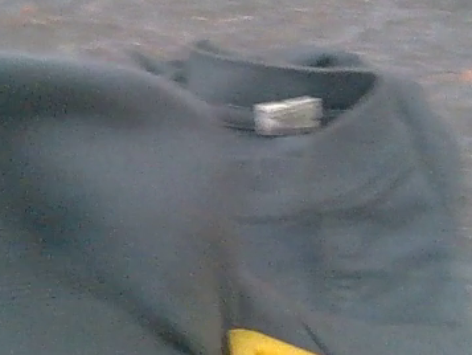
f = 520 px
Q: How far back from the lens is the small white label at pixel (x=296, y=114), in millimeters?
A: 255 millimeters
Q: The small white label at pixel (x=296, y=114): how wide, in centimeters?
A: 1.6 centimeters
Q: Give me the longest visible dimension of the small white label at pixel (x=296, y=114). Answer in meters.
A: 0.033 meters
